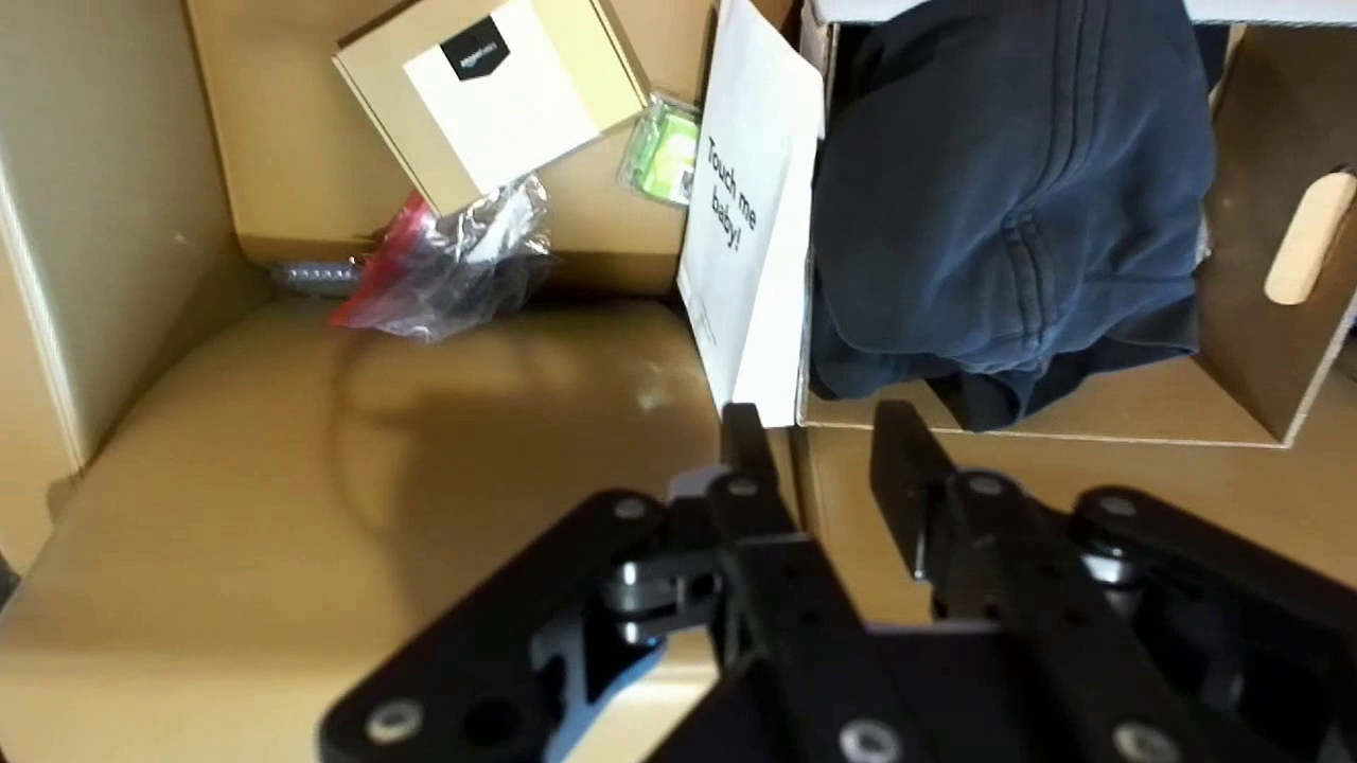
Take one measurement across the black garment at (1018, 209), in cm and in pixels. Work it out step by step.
Real size: about 24.9 cm
Edge pixels: (813, 190), (1203, 227)
Size in pixels = sqrt((1203 - 813)^2 + (227 - 190)^2) = 392 px
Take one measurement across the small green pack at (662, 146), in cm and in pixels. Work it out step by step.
Real size: about 9.5 cm
Edge pixels: (651, 199), (673, 99)
Size in pixels = sqrt((673 - 651)^2 + (199 - 99)^2) = 102 px
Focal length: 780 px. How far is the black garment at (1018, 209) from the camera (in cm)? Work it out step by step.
Distance from the camera = focal length * real size / size in pixels = 780 * 24.9 / 392 = 49.5 cm
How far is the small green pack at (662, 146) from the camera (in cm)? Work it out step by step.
Distance from the camera = focal length * real size / size in pixels = 780 * 9.5 / 102 = 72.6 cm
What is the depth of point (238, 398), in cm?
69.5
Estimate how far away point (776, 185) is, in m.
0.548
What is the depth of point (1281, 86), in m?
0.632
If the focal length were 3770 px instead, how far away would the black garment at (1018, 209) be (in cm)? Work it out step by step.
Distance from the camera = focal length * real size / size in pixels = 3770 * 24.9 / 392 = 239.5 cm
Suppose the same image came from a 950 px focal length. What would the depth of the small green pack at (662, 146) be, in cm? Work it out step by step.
Distance from the camera = focal length * real size / size in pixels = 950 * 9.5 / 102 = 88.5 cm
